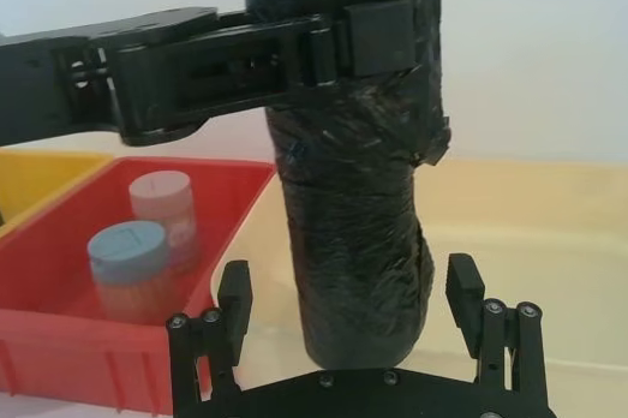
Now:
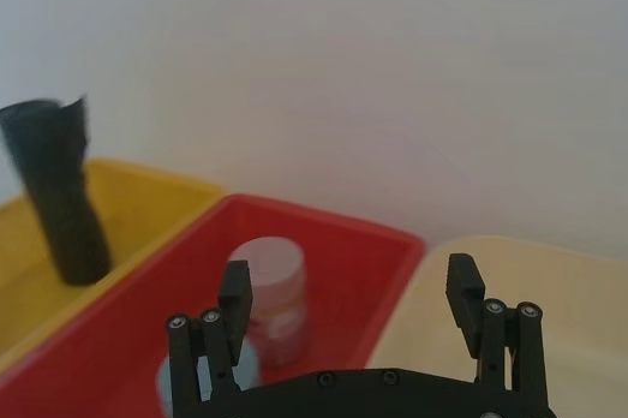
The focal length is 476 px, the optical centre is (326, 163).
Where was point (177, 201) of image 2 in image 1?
[67, 172]
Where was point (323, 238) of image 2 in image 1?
[204, 178]
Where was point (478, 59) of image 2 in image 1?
hidden
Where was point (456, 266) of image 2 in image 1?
on the gripper
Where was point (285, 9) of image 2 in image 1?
[154, 0]
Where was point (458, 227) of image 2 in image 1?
hidden
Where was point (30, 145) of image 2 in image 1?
out of view
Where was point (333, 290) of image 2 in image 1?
[216, 223]
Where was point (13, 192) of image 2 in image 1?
out of view
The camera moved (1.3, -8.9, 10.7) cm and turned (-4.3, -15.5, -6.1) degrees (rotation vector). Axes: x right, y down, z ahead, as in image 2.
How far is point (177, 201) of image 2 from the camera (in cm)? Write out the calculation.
Same point in image 1: (67, 172)
Lens distortion: small
With the camera's turn undone = (67, 172) rotated by (4.3, 15.5, 6.1) degrees = (217, 118)
Shift in y = 118 - 201 = -83 px
Pixels from centre = 118 - 163 = -45 px
Depth = (focal length · move down - pixels from centre · move ahead) / shift = (476 · (-8.9) - (-45) · 10.7) / (-83) = (-4236.4 - (-481.5)) / (-83) = -3754.9 / (-83) = 45.2 cm
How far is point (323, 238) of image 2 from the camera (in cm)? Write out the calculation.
Same point in image 1: (204, 178)
Lens distortion: small
With the camera's turn undone = (204, 178) rotated by (4.3, 15.5, 6.1) degrees = (336, 136)
Shift in y = 136 - 238 = -102 px
Pixels from centre = 136 - 163 = -27 px
Depth = (focal length · move down - pixels from centre · move ahead) / shift = (476 · (-8.9) - (-27) · 10.7) / (-102) = (-4236.4 - (-288.9)) / (-102) = -3947.5 / (-102) = 38.7 cm
